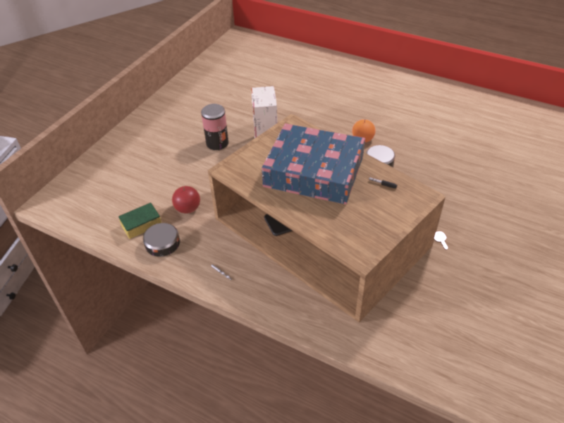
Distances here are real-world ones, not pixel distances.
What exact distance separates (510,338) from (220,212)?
2.370ft

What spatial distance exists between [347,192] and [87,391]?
1.226 meters

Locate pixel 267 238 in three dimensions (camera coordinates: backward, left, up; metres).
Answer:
(-1.354, 0.035, -0.066)

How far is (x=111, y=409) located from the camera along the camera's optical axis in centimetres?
182.4

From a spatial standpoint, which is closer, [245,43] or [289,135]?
[289,135]

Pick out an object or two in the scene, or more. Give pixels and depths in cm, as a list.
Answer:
- box [314, 163]: 121.8 cm
- can [215, 127]: 153.9 cm

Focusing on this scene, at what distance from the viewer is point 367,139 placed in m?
1.582

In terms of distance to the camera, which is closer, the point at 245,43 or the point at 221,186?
the point at 221,186

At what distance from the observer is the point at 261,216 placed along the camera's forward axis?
1.406 m

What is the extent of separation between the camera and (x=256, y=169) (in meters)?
1.297

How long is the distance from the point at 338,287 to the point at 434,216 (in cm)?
26.4

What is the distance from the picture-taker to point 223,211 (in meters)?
1.408

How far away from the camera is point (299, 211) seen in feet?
3.940

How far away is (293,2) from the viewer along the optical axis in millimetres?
3768

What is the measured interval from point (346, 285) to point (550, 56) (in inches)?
104.45

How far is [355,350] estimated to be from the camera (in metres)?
1.152

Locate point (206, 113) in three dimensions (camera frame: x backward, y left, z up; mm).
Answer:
(-1524, 207, 267)
